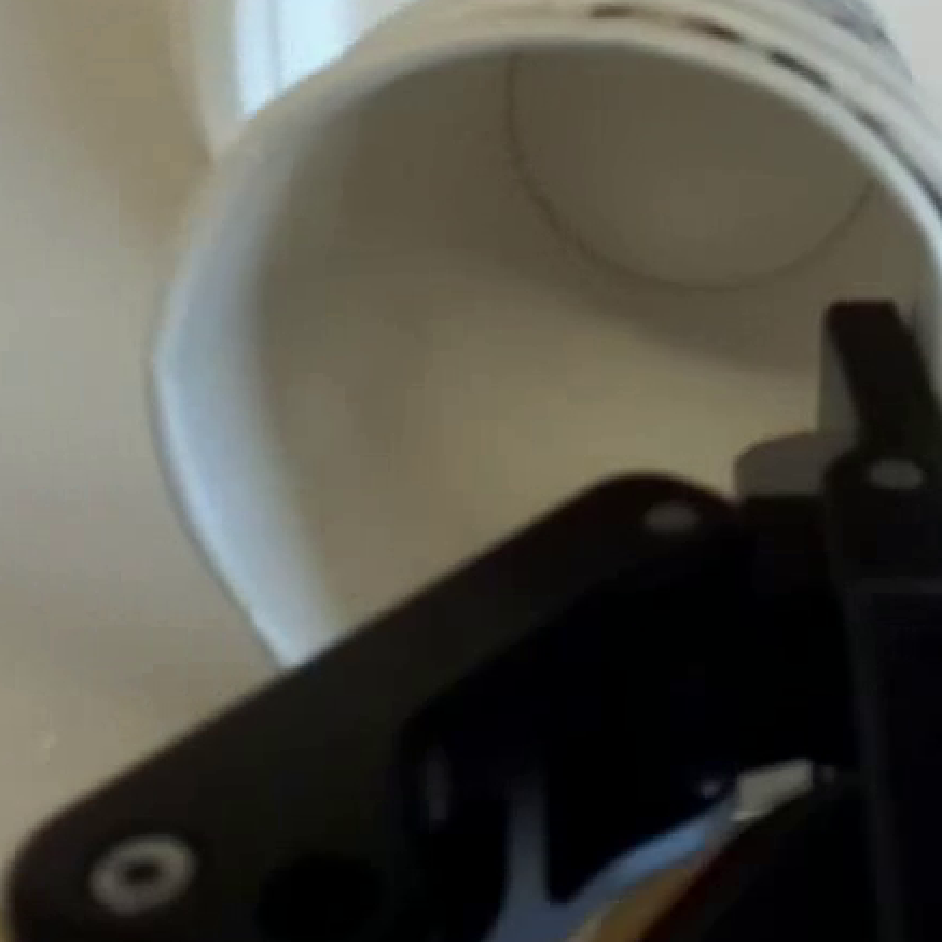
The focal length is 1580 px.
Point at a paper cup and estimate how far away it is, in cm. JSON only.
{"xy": [539, 223], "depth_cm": 24.3}
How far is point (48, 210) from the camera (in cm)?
32.8
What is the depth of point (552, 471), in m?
0.21
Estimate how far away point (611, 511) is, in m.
0.12
